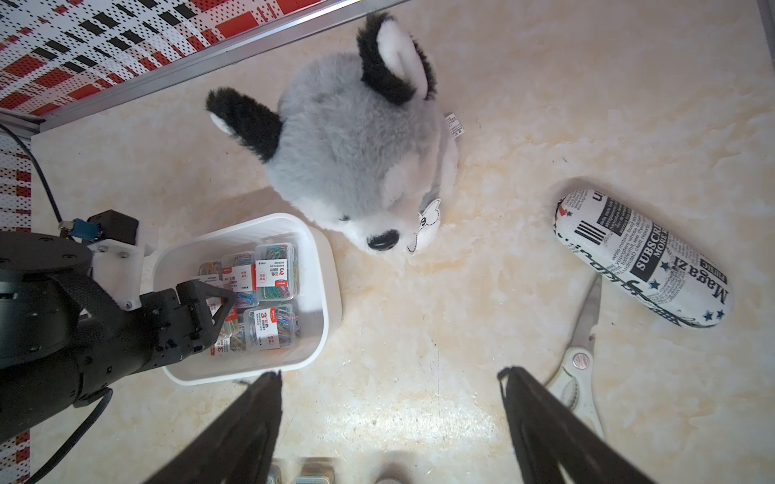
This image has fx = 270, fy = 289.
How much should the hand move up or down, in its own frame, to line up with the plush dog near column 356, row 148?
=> 6.5 cm up
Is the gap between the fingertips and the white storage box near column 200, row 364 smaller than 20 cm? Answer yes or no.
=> no
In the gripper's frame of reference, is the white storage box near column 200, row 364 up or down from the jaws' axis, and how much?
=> 21.3 cm down
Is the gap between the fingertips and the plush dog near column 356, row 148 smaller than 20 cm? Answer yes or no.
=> yes
